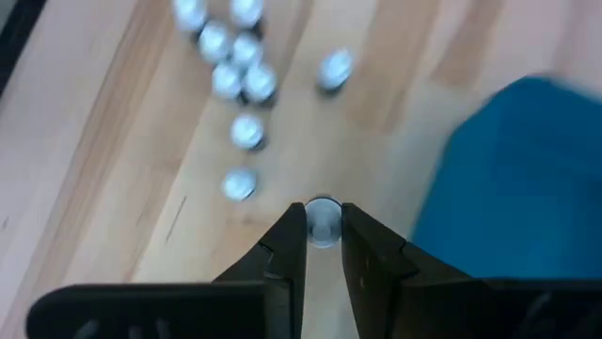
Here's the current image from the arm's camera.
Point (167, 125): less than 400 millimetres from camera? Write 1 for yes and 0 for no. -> 1
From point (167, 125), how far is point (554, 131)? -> 255 millimetres
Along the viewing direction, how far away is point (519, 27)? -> 225 millimetres
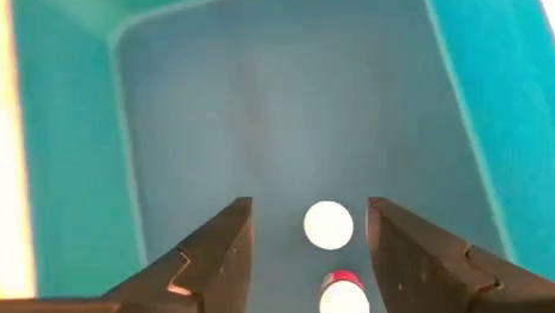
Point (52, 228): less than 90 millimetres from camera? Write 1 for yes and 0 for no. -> 0
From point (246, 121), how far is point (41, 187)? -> 93 millimetres
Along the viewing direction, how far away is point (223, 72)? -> 202 millimetres
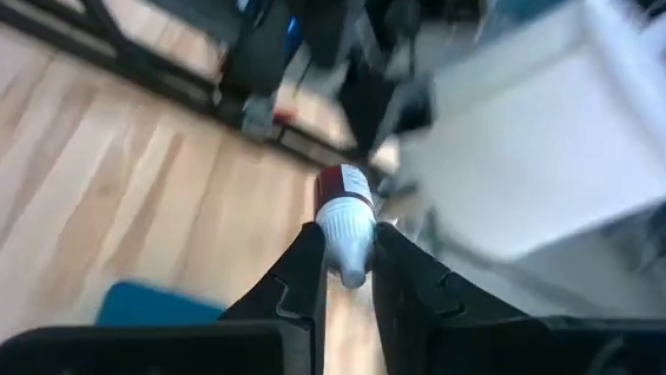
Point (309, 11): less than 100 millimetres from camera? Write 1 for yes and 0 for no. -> 0
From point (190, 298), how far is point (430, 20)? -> 392 millimetres
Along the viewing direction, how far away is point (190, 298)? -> 450 millimetres
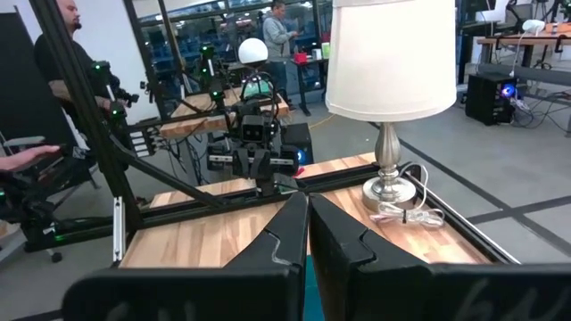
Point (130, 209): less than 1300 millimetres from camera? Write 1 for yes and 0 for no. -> 1
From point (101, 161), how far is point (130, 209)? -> 145 millimetres
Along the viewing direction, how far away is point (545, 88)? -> 3021 millimetres
